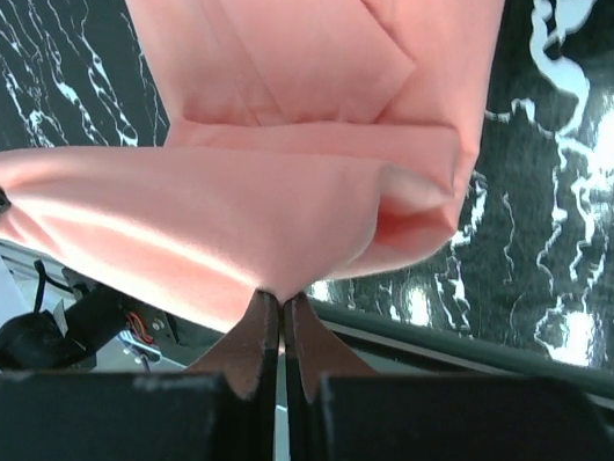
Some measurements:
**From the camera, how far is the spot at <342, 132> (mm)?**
254 mm

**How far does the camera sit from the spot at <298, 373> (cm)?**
7.7 cm

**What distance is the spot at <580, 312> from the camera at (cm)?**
26.1 cm

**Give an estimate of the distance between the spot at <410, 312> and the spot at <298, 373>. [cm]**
26.3 cm

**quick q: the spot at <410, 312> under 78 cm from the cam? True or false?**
True

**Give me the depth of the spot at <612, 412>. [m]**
0.284 m

